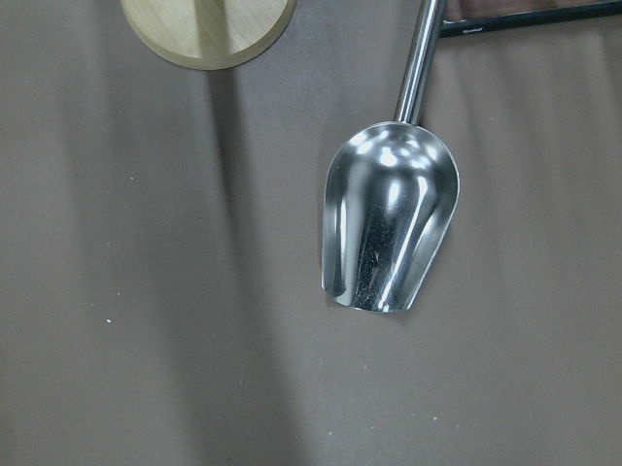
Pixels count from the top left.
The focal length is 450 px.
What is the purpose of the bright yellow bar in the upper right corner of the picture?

The bar in the upper right corner is dark rather than bright yellow, and its purpose is not evident from the picture.

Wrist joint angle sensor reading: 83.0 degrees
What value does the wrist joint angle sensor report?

83.0 degrees

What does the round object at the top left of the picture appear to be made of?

It appears to be made of light-coloured wood.

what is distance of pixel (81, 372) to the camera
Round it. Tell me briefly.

Depth: 37 cm.

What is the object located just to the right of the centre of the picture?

It is a scoop with a long handle.

